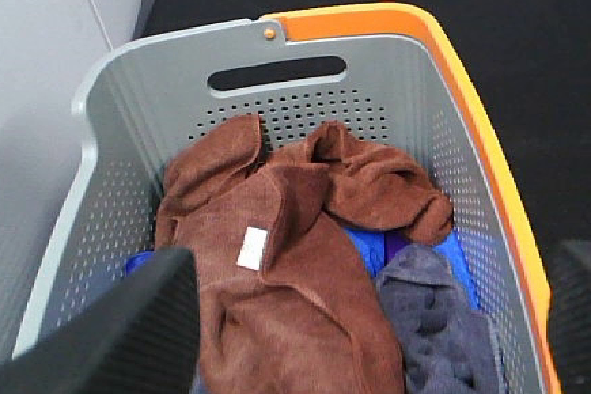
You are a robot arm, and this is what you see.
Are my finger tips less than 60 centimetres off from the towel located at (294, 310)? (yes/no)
Yes.
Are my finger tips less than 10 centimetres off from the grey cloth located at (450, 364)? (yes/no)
No.
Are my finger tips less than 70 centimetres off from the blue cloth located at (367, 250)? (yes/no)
Yes.
